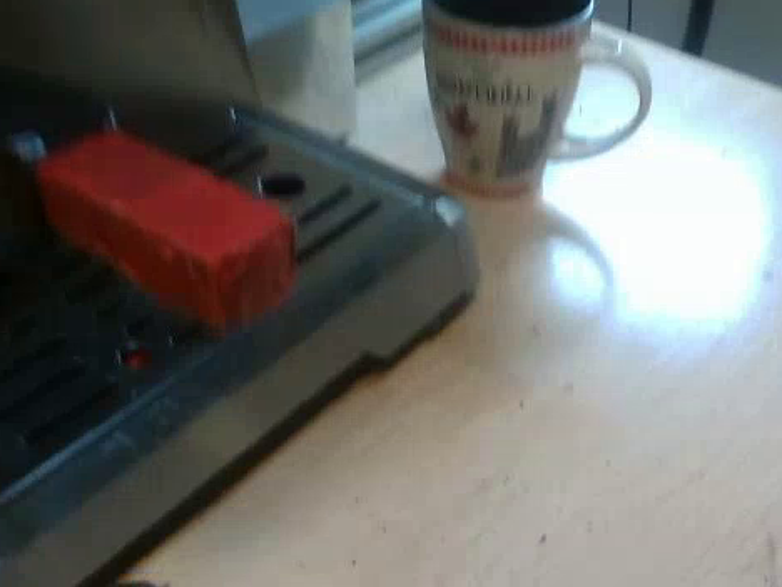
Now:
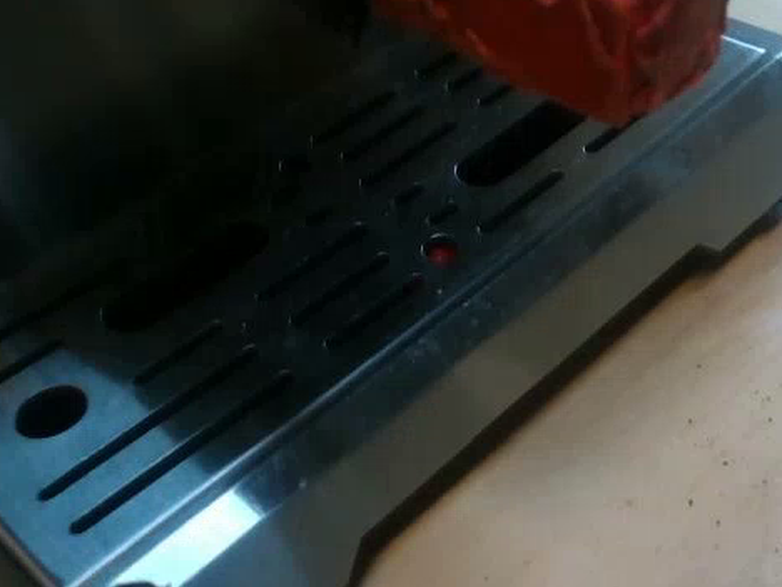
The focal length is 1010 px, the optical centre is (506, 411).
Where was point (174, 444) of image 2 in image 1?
out of view
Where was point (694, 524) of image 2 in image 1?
[355, 581]
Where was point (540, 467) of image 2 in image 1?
[228, 538]
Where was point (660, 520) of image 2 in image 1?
[328, 579]
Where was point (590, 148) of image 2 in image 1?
hidden
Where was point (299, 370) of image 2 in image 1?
[2, 461]
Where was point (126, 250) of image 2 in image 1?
out of view
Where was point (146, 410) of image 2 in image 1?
out of view
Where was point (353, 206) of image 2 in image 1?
[57, 315]
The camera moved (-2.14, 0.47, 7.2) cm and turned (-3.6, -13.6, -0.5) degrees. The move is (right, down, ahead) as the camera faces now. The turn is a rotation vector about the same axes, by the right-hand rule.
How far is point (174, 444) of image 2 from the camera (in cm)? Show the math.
In image 1: out of view, so can't triangulate
Estimated depth ≈ 25.6 cm
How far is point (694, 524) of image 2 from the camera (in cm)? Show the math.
In image 1: (355, 581)
Lens distortion: small
Corrected for the turn = (355, 581) rotated by (3.6, 13.6, 0.5) degrees = (595, 515)
Disparity in x = 595 − 694 = -99 px
Pixels from centre = 595 − 506 = 89 px
Depth = (focal length × move right − pixels from centre × move ahead) / disparity = (1010 × (-2.14) − 89 × 7.2) / (-99) = (-2161.4 − 640.8) / (-99) = -2802.2 / (-99) = 28.3 cm
